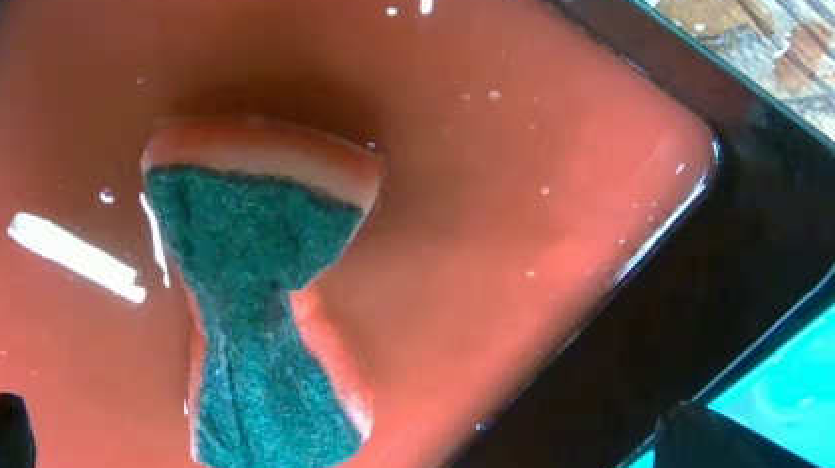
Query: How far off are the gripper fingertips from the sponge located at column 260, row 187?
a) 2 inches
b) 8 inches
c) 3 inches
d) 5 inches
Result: a) 2 inches
